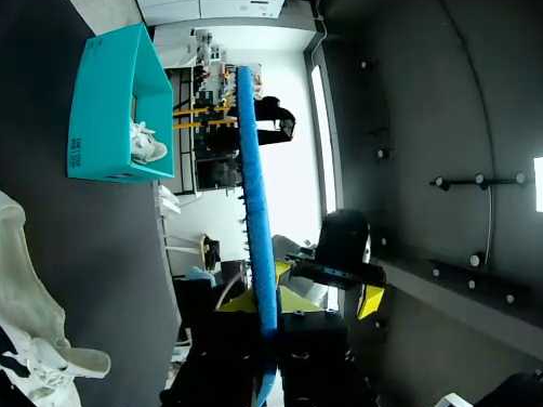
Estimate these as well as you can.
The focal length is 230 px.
What is the depth value of the box at (x=103, y=109)? Round it. Answer in a sentence.
Answer:
I'd say 0.3 metres.
What is the depth value of the spot at (x=444, y=328)? Round it. Answer in a sentence.
Answer:
I'd say 1.9 metres.
What is the depth value of the spot at (x=317, y=272)? Round it. Answer in a sentence.
Answer:
I'd say 0.3 metres.
What is the depth value of the spot at (x=415, y=106)? Round it. Answer in a sentence.
Answer:
I'd say 2.2 metres.
